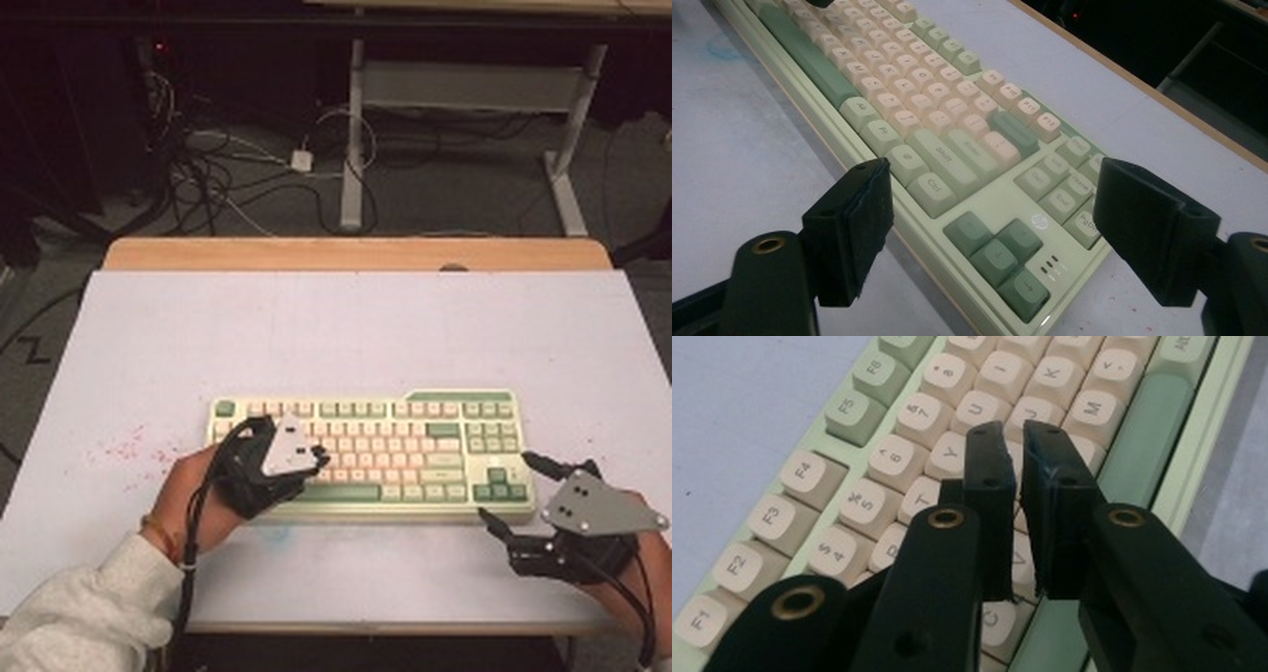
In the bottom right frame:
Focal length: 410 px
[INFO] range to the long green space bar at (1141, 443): 13.1 centimetres
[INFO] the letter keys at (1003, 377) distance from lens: 15.1 centimetres
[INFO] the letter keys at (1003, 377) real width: 1.6 centimetres
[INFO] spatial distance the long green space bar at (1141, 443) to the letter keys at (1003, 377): 5.5 centimetres
